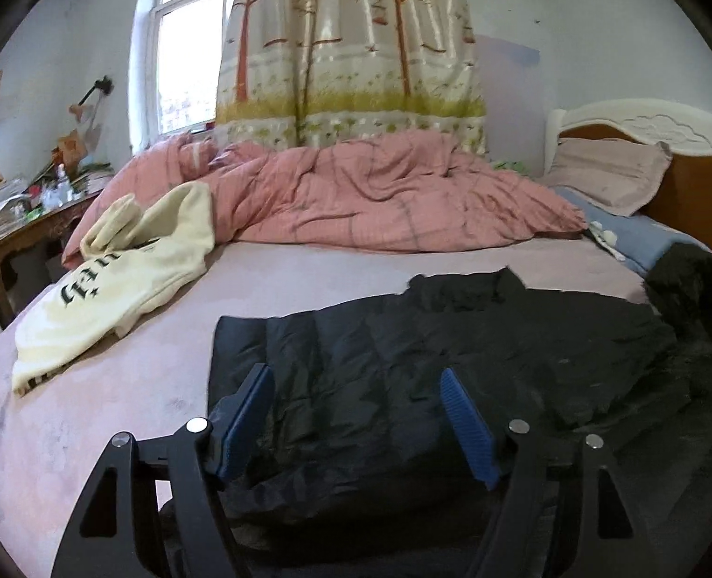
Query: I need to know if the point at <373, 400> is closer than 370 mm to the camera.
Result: yes
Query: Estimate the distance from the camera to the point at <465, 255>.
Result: 488 mm
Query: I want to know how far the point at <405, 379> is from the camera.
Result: 225 mm
